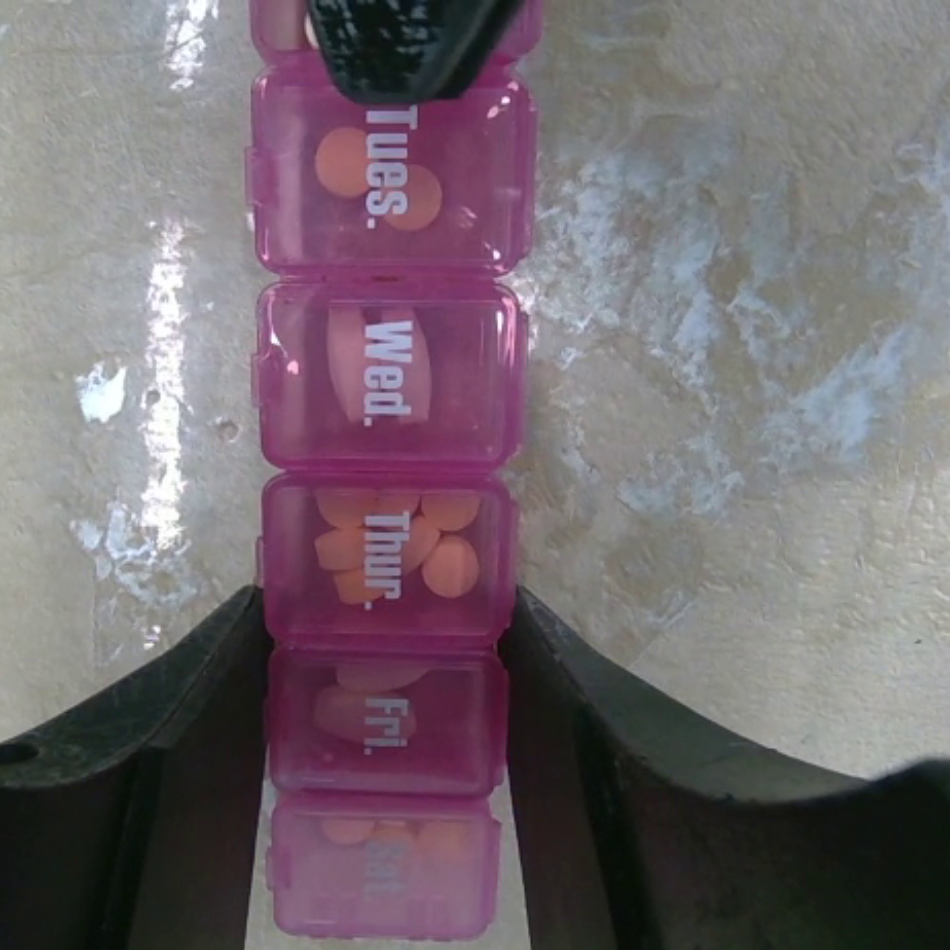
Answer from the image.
### Looking at this picture, how long is the pink pill organizer at <362, 864>? Reply in plain English.
The longest visible dimension of the pink pill organizer at <362, 864> is 0.040 m.

